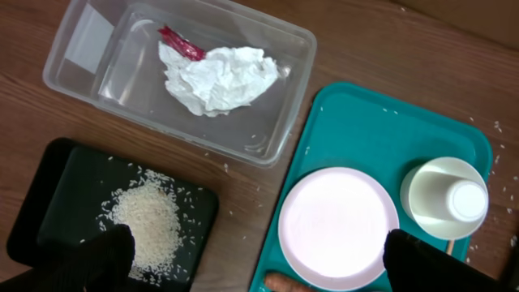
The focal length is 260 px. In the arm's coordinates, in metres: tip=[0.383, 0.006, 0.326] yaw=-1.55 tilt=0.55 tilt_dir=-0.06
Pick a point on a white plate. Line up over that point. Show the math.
White plate: at (337, 217)
Where the gripper would land: (248, 186)
Error right in the picture ≈ 0.142 m
Error up in the picture ≈ -0.048 m
Picture right, in the arm's axes = (cos(yaw), sin(yaw)) = (cos(-1.55), sin(-1.55)) = (0.021, -1.000)
Picture up, in the arm's axes = (-sin(yaw), cos(yaw)) = (1.000, 0.021)
Move = error right × picture right + error up × picture up = 0.142 × (0.021, -1.000) + (-0.048) × (1.000, 0.021) = (-0.045, -0.143) m
New position = tip + move = (0.383, 0.006) + (-0.045, -0.143) = (0.338, -0.137) m
Distance to move = √((-0.045)² + (-0.143)²) = 0.150 m
Lined up to begin with (within 0.02 m)? 0.150 ≥ 0.02, so no
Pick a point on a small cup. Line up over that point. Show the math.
Small cup: at (443, 194)
Where the gripper would land: (248, 186)
Error right in the picture ≈ 0.257 m
Error up in the picture ≈ -0.003 m
Picture right, in the arm's axes = (cos(yaw), sin(yaw)) = (cos(-1.55), sin(-1.55)) = (0.021, -1.000)
Picture up, in the arm's axes = (-sin(yaw), cos(yaw)) = (1.000, 0.021)
Move = error right × picture right + error up × picture up = 0.257 × (0.021, -1.000) + (-0.003) × (1.000, 0.021) = (0.002, -0.257) m
New position = tip + move = (0.383, 0.006) + (0.002, -0.257) = (0.385, -0.251) m
Distance to move = √(0.002² + (-0.257)²) = 0.257 m
Lined up to begin with (within 0.02 m)? 0.257 ≥ 0.02, so no
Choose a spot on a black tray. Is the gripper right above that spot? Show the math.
Black tray: at (78, 178)
Where the gripper would land: (248, 186)
Error right in the picture ≈ -0.273 m
Error up in the picture ≈ 0.013 m
Picture right, in the arm's axes = (cos(yaw), sin(yaw)) = (cos(-1.55), sin(-1.55)) = (0.021, -1.000)
Picture up, in the arm's axes = (-sin(yaw), cos(yaw)) = (1.000, 0.021)
Move = error right × picture right + error up × picture up = -0.273 × (0.021, -1.000) + 0.013 × (1.000, 0.021) = (0.007, 0.273) m
New position = tip + move = (0.383, 0.006) + (0.007, 0.273) = (0.390, 0.279) m
Distance to move = √(0.007² + 0.273²) = 0.273 m
Lined up (within 0.02 m)? 0.273 ≥ 0.02, so no
